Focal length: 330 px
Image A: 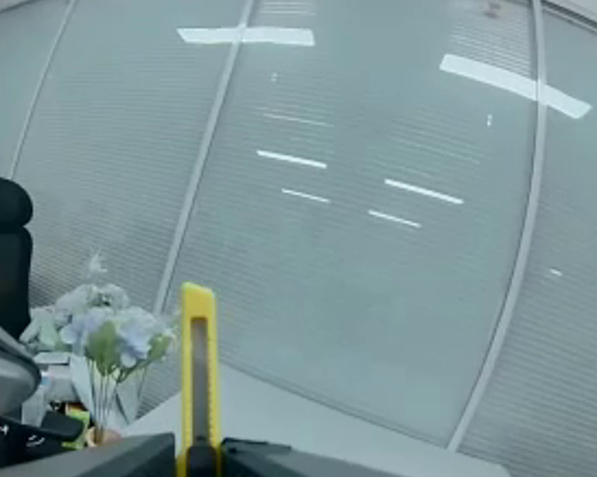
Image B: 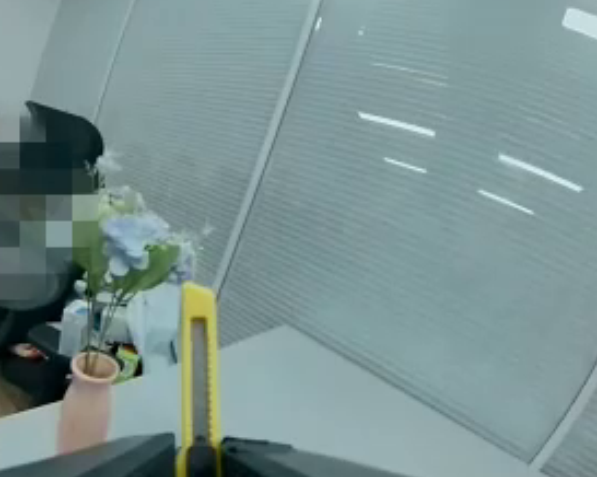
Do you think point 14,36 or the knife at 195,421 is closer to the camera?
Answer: The knife at 195,421.
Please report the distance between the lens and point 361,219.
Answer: About 97.0 cm.
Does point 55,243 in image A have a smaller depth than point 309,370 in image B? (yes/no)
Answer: No.
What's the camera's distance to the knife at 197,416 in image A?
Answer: About 10.1 cm.
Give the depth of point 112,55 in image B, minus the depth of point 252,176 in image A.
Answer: 35.5 cm.
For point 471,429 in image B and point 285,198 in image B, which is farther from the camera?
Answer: Point 285,198 in image B.
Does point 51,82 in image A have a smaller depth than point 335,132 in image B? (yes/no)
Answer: No.
